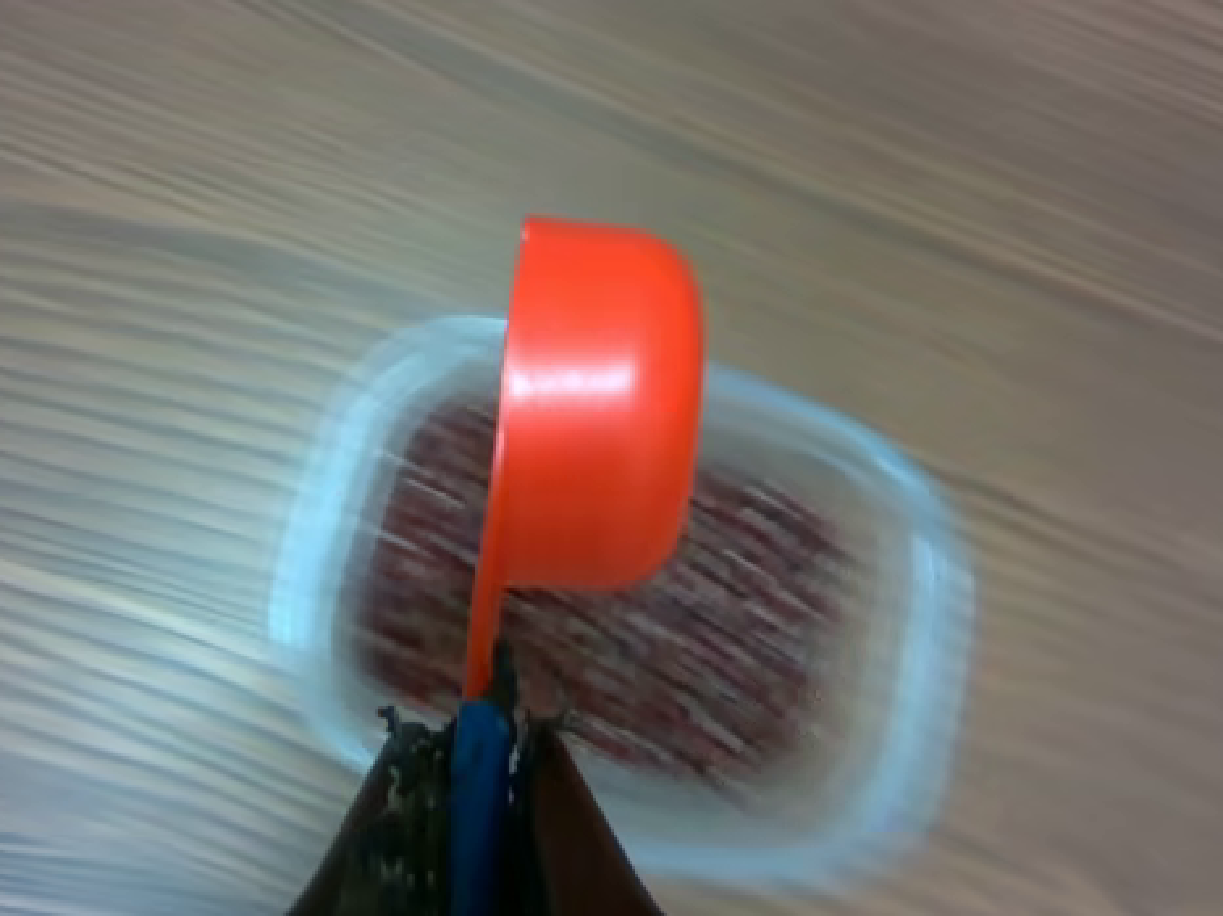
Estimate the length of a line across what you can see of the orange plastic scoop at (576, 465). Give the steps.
Actual size ≈ 3.0 cm
Edge pixels: (493, 455), (691, 480)
Size in the image = √((691 − 493)² + (480 − 455)²) = 200 px
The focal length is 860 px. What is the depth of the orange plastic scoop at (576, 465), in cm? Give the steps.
Depth = focal length × actual size / size in the image = 860 × 3.0 / 200 = 12.9 cm
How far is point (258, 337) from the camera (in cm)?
27.4
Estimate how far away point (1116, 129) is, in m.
0.330
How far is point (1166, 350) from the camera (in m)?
0.317
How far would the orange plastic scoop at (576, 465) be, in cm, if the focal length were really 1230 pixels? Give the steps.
Depth = focal length × actual size / size in the image = 1230 × 3.0 / 200 = 18.4 cm
